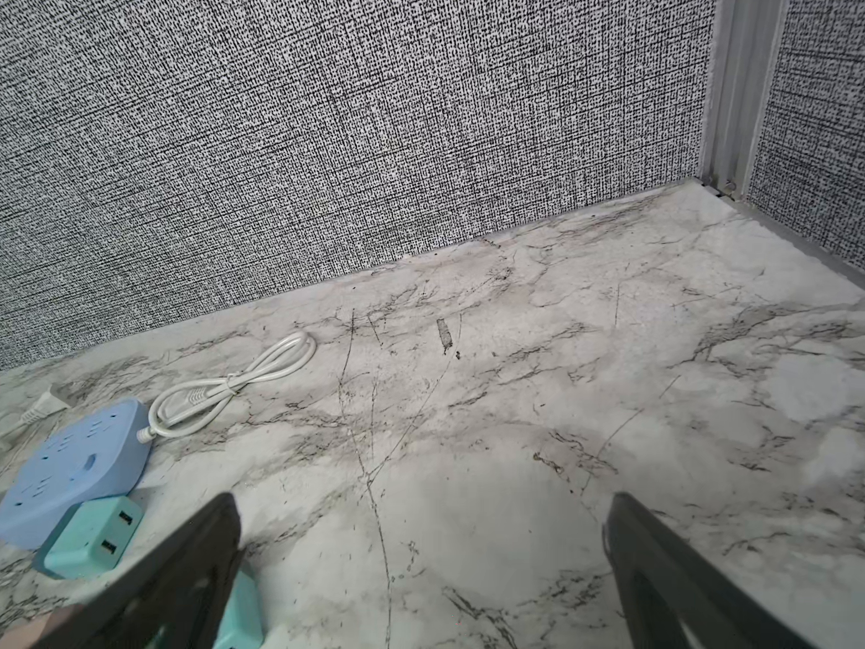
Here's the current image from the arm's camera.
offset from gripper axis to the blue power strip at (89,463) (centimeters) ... 26.4 to the left; 15.1 down
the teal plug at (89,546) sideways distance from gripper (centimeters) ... 21.8 to the left
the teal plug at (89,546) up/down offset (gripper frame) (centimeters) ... 15.5 down
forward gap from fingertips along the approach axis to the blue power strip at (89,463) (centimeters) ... 15.0
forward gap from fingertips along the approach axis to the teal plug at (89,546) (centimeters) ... 9.0
